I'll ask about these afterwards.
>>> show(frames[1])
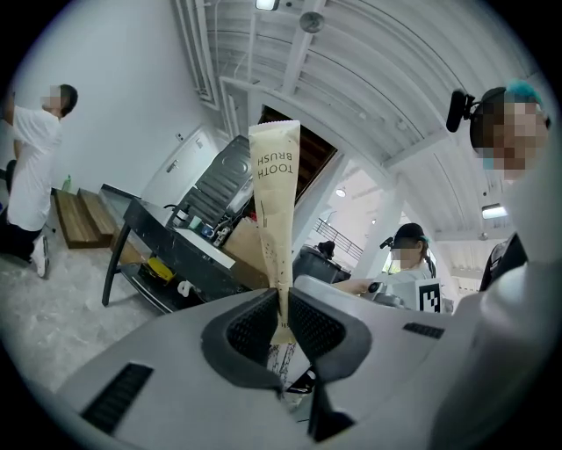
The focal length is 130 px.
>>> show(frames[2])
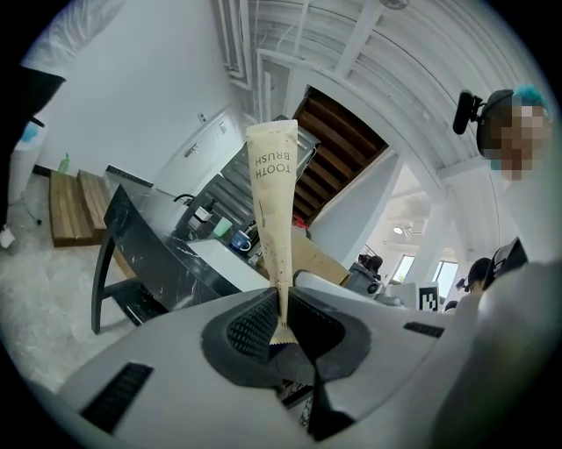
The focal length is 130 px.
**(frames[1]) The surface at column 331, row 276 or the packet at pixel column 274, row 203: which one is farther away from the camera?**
the surface at column 331, row 276

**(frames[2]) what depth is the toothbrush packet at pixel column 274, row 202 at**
0.10 m

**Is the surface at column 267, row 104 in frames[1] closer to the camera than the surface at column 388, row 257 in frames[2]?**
yep

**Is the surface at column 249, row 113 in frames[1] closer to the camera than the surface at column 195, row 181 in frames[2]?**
yep

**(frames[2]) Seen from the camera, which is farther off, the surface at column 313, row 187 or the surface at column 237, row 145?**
the surface at column 237, row 145

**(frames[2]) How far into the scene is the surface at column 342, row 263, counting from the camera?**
1.02 m

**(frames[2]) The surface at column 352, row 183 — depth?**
1.93 m

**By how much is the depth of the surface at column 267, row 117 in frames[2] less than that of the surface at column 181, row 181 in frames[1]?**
0.69 m

